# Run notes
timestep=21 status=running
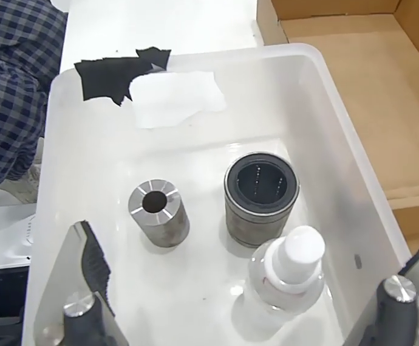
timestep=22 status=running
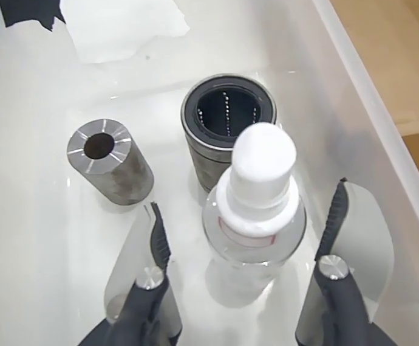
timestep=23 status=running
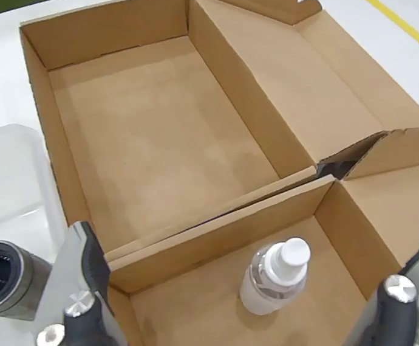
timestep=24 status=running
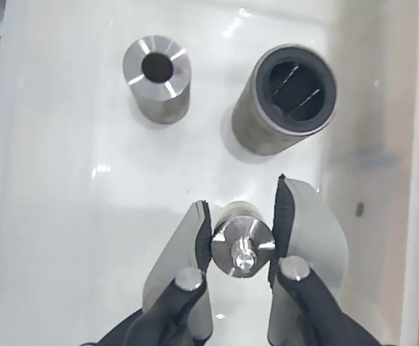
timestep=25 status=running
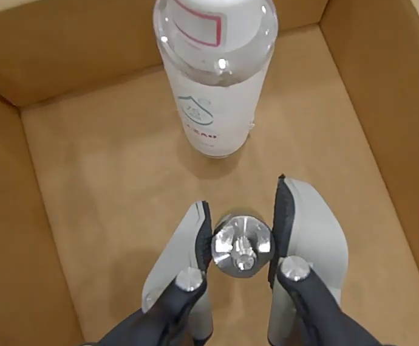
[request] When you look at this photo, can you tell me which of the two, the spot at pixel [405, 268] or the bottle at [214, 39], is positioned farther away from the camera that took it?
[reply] the spot at pixel [405, 268]
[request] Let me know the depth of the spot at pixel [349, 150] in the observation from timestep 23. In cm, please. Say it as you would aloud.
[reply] twenty-five centimetres
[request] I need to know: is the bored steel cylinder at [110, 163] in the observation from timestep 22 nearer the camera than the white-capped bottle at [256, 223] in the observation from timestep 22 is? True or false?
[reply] false
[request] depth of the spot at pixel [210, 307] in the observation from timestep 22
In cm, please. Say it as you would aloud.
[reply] eighteen centimetres
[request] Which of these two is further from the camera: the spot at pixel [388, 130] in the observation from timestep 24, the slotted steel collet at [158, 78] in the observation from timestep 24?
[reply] the slotted steel collet at [158, 78] in the observation from timestep 24
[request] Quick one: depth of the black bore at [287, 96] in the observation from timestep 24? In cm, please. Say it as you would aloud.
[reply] nineteen centimetres
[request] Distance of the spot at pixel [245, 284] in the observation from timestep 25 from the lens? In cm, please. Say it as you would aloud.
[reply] seventeen centimetres
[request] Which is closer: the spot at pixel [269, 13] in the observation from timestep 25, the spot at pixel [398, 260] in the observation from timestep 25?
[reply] the spot at pixel [269, 13] in the observation from timestep 25
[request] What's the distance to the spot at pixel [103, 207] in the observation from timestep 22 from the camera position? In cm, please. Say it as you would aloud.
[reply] twenty-two centimetres
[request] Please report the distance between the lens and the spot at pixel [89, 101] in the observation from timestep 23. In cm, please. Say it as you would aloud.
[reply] forty centimetres
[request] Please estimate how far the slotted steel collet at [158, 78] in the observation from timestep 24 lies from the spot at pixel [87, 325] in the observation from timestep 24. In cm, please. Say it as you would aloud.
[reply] eighteen centimetres
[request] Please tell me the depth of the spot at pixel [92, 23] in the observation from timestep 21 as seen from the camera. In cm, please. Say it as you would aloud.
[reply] forty-three centimetres
